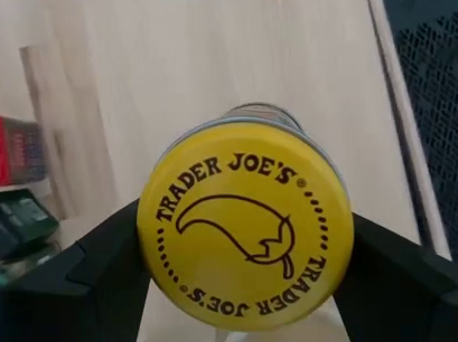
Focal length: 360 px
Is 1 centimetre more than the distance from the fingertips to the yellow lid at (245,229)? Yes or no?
no
